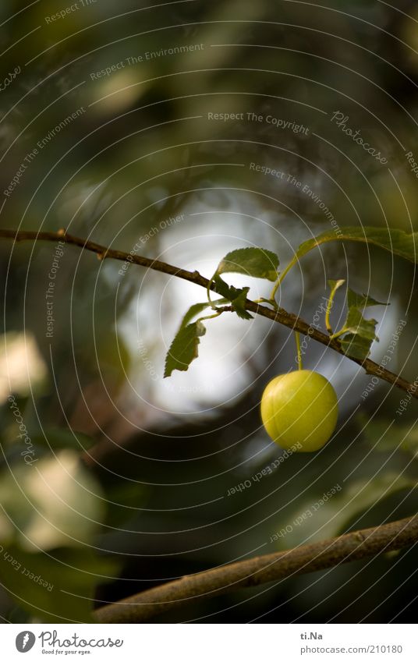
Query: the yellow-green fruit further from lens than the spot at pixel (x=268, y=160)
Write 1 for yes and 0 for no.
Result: 0
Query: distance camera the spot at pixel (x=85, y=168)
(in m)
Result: 0.521
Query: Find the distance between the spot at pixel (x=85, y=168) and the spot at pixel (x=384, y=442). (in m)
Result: 0.212
